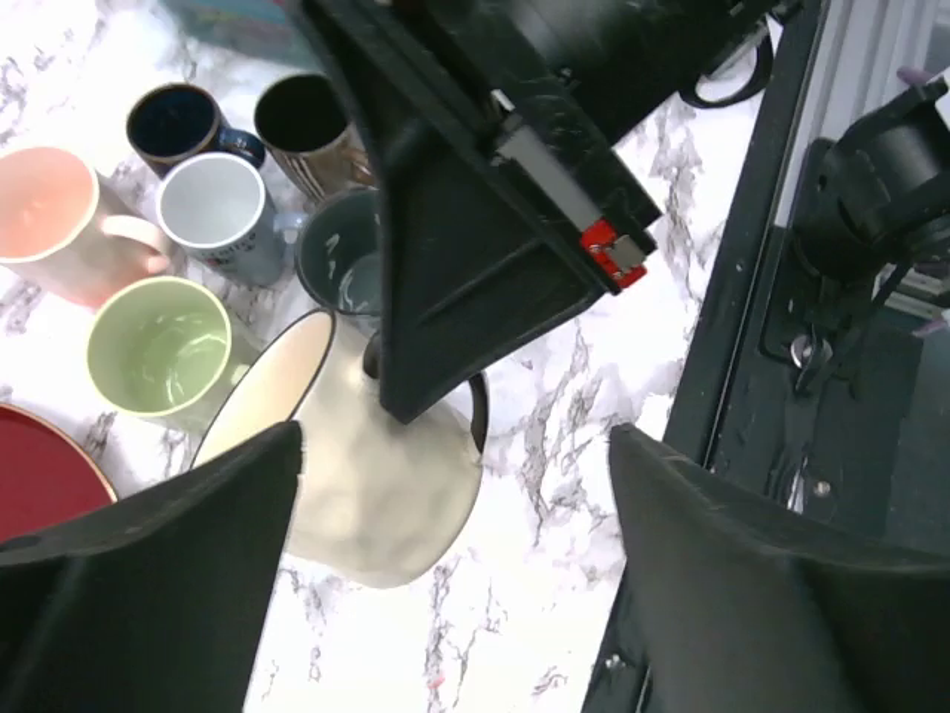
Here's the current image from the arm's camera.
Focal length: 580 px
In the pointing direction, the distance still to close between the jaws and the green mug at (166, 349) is 19 cm.
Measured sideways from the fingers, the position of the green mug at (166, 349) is 21 cm to the left.
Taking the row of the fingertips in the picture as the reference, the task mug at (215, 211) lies above it.
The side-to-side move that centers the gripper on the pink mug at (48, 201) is 30 cm to the left.
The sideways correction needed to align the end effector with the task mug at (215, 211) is 17 cm to the left.
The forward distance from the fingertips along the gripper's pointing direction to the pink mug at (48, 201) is 26 cm.
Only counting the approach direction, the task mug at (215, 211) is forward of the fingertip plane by 25 cm.
